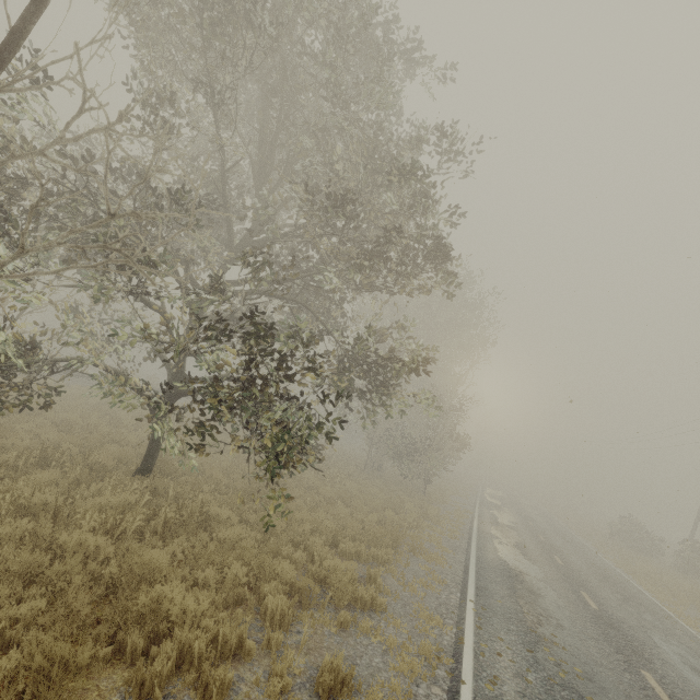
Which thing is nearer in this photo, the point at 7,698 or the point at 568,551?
the point at 7,698

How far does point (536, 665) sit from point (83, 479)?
10563 millimetres

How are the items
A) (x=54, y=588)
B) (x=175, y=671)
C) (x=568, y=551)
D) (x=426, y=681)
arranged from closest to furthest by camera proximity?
(x=175, y=671) → (x=54, y=588) → (x=426, y=681) → (x=568, y=551)

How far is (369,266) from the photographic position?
8977 mm

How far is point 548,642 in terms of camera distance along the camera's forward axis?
7656 mm

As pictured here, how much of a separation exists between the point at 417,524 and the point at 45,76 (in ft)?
55.4

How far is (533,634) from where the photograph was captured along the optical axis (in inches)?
308

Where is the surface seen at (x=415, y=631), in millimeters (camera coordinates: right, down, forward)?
(1285, 5561, 6910)

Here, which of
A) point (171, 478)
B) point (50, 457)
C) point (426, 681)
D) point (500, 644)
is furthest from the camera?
point (171, 478)

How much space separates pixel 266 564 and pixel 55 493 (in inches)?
182

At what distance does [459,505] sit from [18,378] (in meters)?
27.6

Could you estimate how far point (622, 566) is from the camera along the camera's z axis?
2066 centimetres

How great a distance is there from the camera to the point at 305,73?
9703mm

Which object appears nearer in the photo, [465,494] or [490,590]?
[490,590]

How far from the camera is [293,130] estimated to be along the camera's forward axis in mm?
10930

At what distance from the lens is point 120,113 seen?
570cm

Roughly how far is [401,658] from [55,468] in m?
8.73

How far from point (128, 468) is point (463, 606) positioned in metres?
9.62

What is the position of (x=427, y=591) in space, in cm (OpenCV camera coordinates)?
(197, 616, 895)

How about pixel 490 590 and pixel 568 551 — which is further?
pixel 568 551

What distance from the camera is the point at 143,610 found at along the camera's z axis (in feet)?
15.7

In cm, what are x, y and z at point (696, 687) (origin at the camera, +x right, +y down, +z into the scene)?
(759, 740, 767)
